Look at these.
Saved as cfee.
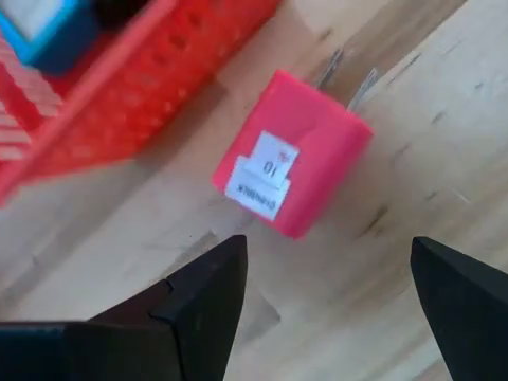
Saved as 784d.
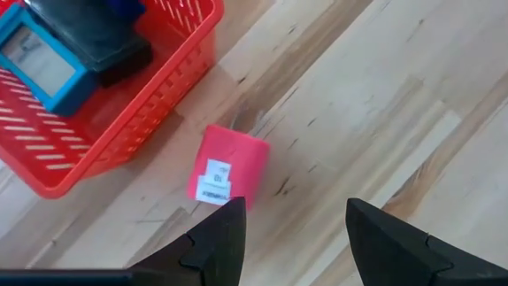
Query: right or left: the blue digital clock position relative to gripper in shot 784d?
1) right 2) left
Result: 2
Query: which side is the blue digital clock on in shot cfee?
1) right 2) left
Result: 2
